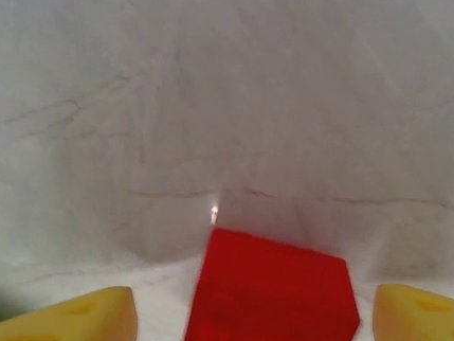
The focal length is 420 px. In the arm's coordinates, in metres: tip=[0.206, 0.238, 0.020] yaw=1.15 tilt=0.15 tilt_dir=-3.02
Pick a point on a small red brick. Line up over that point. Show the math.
Small red brick: pixel (268, 307)
Going straight down, the gripper lands at: (253, 306)
Error right in the picture ≈ 0.004 m
Error up in the picture ≈ 0.009 m
Picture right, in the arm's axes = (cos(yaw), sin(yaw)) = (cos(1.15), sin(1.15)) = (0.408, 0.913)
Picture up, in the arm's axes = (-sin(yaw), cos(yaw)) = (-0.913, 0.408)
Move = error right × picture right + error up × picture up = 0.004 × (0.408, 0.913) + 0.009 × (-0.913, 0.408) = (-0.007, 0.007) m
Goal = tip + move = (0.206, 0.238) + (-0.007, 0.007) = (0.199, 0.245) m
Distance to move = √((-0.007)² + 0.007²) = 0.010 m
Already lined up (within 0.02 m)? 0.010 < 0.02, so yes
